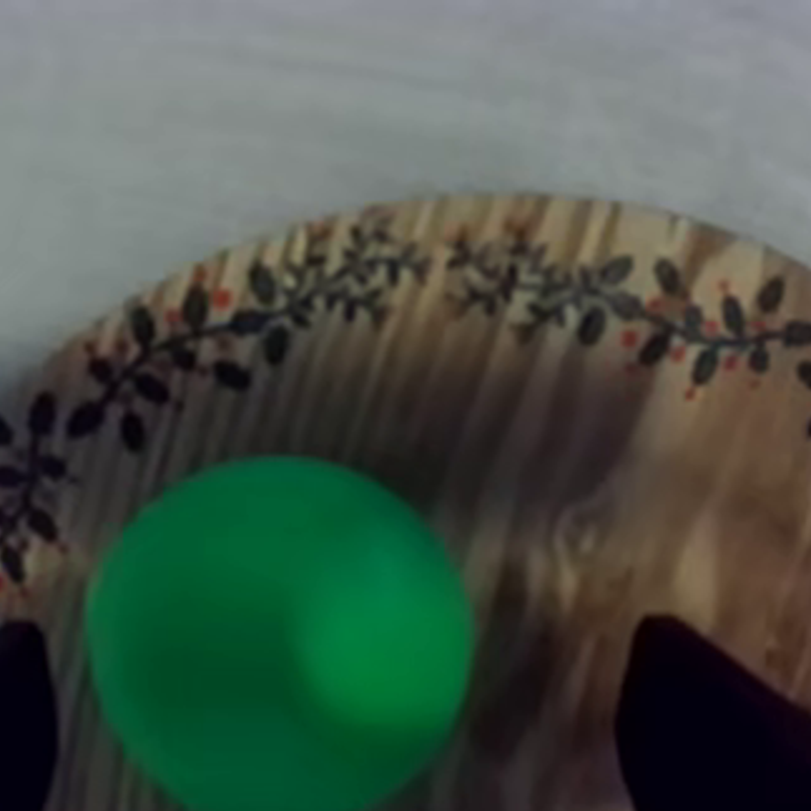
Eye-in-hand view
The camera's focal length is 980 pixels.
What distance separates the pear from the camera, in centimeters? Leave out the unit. 16.0
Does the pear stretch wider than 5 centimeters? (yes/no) yes
